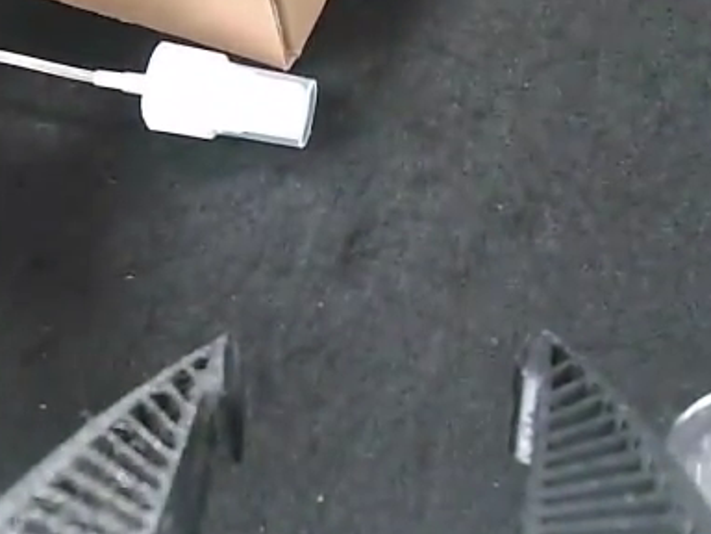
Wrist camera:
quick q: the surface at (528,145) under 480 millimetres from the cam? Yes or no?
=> Yes
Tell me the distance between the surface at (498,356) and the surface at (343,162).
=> 6.2 centimetres
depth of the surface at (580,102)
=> 21.8 centimetres
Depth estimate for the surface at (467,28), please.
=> 22.5 centimetres
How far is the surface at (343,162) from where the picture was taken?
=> 21.5 centimetres
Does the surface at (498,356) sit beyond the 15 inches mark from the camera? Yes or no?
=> No
